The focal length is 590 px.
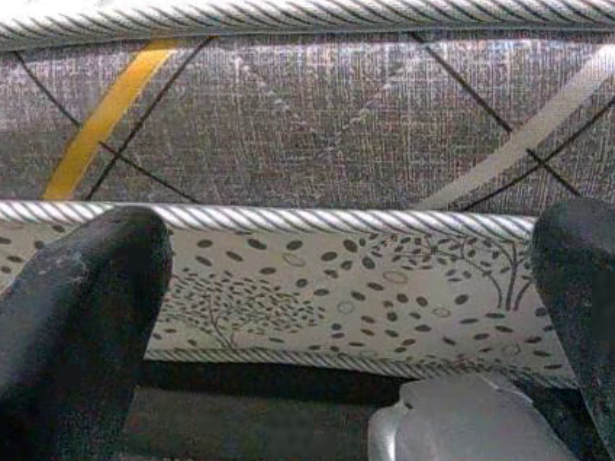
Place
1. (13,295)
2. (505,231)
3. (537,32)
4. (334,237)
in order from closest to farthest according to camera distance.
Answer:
(13,295), (537,32), (505,231), (334,237)

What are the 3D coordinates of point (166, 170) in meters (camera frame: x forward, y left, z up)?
(0.207, 0.049, 0.021)

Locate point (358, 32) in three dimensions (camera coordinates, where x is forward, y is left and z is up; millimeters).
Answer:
(175, -15, 59)

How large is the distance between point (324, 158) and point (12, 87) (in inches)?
4.27

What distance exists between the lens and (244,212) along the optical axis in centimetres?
20.9

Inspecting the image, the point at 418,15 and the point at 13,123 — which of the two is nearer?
the point at 418,15

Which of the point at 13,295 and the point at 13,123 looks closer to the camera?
the point at 13,295

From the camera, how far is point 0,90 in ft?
0.66

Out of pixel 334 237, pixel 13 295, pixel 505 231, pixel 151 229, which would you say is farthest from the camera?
pixel 334 237

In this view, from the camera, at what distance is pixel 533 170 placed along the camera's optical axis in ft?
0.60

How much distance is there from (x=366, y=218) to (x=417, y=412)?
8.7 cm

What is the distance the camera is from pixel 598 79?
0.547 feet

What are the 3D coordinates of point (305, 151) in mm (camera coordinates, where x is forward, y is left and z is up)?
(189, 1, 25)

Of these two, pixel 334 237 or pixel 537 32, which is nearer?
pixel 537 32

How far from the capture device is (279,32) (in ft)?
0.59

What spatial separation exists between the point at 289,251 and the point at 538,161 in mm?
104

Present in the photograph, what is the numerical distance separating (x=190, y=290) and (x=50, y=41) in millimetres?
127

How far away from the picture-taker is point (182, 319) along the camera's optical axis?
306mm

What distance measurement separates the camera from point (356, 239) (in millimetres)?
228

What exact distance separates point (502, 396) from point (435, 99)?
12.7 centimetres

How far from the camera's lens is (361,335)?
0.30m

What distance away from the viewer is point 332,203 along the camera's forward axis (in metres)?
0.20

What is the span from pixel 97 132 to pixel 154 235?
12.1 cm
